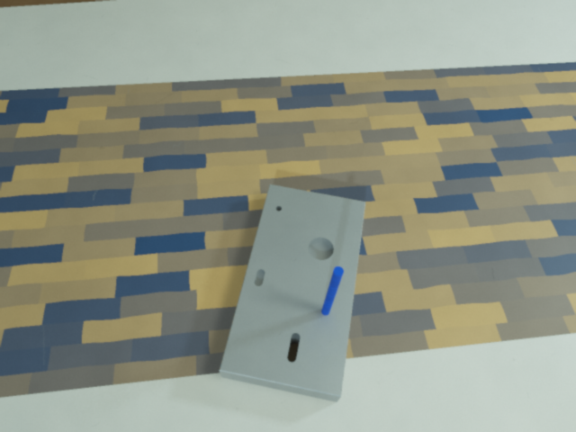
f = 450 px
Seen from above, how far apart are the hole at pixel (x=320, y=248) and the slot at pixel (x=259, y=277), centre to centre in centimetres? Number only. 4.6
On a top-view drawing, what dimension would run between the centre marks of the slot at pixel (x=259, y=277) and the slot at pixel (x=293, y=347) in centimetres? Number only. 5.0
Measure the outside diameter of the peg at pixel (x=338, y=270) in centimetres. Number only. 0.5
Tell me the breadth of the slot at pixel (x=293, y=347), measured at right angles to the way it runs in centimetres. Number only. 0.5
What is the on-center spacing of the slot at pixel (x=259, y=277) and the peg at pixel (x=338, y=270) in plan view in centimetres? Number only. 4.7
